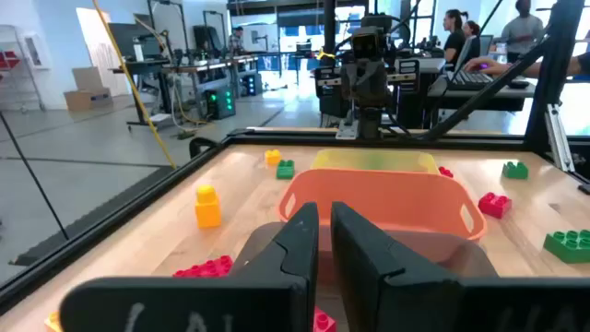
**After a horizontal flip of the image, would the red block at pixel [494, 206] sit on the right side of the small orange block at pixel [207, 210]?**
No

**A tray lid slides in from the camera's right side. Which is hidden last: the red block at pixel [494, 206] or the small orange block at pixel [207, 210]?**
The small orange block

